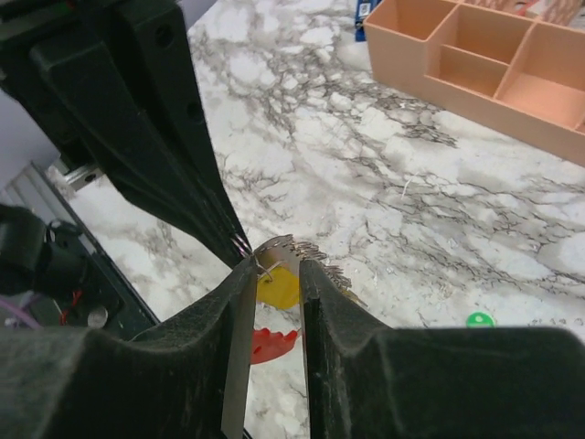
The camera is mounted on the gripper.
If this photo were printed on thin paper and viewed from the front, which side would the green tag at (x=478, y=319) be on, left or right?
Right.
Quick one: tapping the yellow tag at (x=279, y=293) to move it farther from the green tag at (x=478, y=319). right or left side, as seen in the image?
Right.
